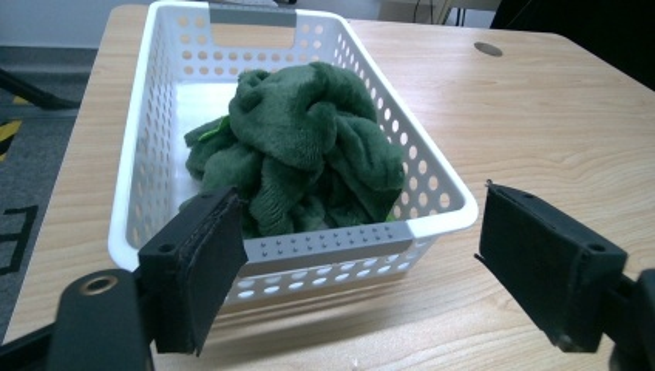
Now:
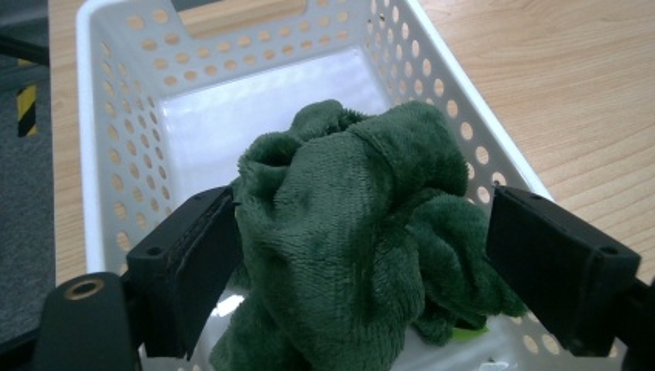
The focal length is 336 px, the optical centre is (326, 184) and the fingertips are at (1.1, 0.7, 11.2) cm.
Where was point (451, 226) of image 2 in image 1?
[360, 129]
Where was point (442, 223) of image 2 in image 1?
[355, 126]
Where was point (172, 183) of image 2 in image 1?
[174, 129]
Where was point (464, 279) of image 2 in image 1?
[365, 157]
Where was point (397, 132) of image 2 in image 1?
[336, 69]
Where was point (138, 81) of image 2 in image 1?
[169, 61]
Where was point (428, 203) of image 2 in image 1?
[349, 117]
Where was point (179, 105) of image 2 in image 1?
[189, 88]
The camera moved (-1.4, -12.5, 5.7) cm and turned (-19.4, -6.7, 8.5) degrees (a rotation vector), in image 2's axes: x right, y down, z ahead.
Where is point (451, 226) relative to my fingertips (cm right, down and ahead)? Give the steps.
In image 1: (360, 129)
Lens distortion: small
Corrected for the turn = (360, 129) rotated by (19.4, 6.7, -8.5) degrees = (388, -11)
Disparity in y = -11 − 226 = -237 px
Pixels from centre = -11 − 184 = -195 px
Depth = (focal length × move down − pixels from centre × move ahead) / disparity = (336 × (-12.5) − (-195) × 5.7) / (-237) = (-4200 − (-1111.5)) / (-237) = -3088.5 / (-237) = 13.0 cm
Right of the camera = (x − centre x) × depth / focal length = (451 − 326) × 13.0 / 336 = 4.8 cm
Down from the camera = (y − centre y) × depth / focal length = (226 − 184) × 13.0 / 336 = 1.6 cm
From the fingertips = (right, down, depth) − fingertips = (4.8, 1.6, 13.0) − (1.1, 0.7, 11.2) = (3.7, 0.9, 1.8) cm
Would the fingertips close on that exact spot? maybe
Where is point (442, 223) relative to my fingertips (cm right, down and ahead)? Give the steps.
In image 1: (355, 126)
Lens distortion: small
Corrected for the turn = (355, 126) rotated by (19.4, 6.7, -8.5) degrees = (382, -13)
Disparity in y = -13 − 223 = -236 px
Pixels from centre = -13 − 184 = -197 px
Depth = (focal length × move down − pixels from centre × move ahead) / disparity = (336 × (-12.5) − (-197) × 5.7) / (-236) = (-4200 − (-1122.9)) / (-236) = -3077.1 / (-236) = 13.0 cm
Right of the camera = (x − centre x) × depth / focal length = (442 − 326) × 13.0 / 336 = 4.5 cm
Down from the camera = (y − centre y) × depth / focal length = (223 − 184) × 13.0 / 336 = 1.5 cm
From the fingertips = (right, down, depth) − fingertips = (4.5, 1.5, 13.0) − (1.1, 0.7, 11.2) = (3.4, 0.8, 1.8) cm
Would the fingertips close on that exact spot? no
